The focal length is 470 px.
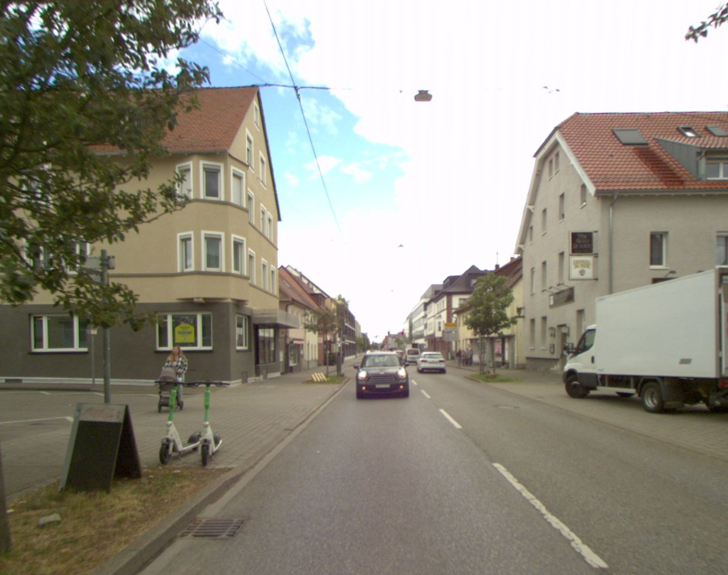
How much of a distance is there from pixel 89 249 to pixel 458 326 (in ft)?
178

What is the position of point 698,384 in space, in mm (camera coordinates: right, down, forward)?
(6798, 1980, 9186)

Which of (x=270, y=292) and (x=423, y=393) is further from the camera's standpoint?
(x=270, y=292)

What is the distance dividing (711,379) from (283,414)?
9881 mm

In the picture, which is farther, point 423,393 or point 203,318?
point 203,318

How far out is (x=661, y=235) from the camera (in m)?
20.2

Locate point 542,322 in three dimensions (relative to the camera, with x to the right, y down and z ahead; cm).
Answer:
(1046, 212, 2729)

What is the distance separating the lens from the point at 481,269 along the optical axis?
2682 inches

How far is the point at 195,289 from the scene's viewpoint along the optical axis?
20174mm

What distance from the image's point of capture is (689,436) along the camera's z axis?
8.36 meters

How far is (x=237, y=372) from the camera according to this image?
20823 millimetres

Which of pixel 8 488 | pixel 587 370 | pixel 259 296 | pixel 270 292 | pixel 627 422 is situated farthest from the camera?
pixel 270 292

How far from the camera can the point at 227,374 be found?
20115mm

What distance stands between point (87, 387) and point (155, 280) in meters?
5.23

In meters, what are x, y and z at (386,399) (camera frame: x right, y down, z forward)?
(0.81, 3.90, 15.98)

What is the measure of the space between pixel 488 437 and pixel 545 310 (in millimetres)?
19877

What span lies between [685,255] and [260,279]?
65.0 ft

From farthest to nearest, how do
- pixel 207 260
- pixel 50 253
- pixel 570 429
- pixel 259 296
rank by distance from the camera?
1. pixel 259 296
2. pixel 207 260
3. pixel 570 429
4. pixel 50 253

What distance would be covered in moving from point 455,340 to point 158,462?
51.4m

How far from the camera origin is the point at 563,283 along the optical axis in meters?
24.7

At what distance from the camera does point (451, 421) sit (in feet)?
35.0

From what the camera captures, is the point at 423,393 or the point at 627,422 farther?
the point at 423,393

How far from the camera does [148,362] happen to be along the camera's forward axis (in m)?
20.3
